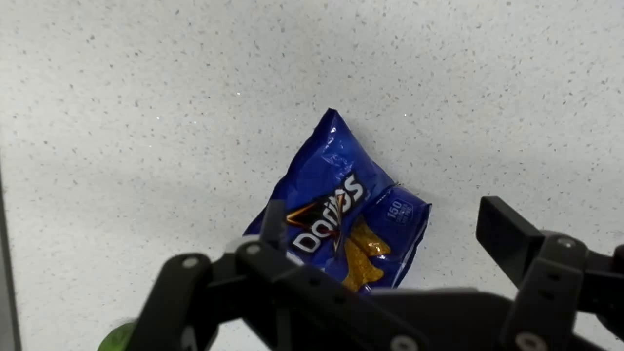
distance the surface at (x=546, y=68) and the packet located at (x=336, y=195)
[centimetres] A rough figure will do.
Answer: Looks like 18 centimeters.
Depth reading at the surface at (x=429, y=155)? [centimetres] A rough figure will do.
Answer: About 29 centimeters from the camera.
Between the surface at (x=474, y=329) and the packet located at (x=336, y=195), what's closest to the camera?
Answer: the surface at (x=474, y=329)
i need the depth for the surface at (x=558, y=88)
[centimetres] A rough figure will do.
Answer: About 27 centimeters from the camera.
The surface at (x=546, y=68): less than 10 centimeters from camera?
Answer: No.
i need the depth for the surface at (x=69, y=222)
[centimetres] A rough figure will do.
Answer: I'd say 31 centimeters.
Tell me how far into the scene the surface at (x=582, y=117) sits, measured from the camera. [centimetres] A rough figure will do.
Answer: Maybe 28 centimeters.
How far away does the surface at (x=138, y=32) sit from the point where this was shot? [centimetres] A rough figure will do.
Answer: Approximately 25 centimeters.
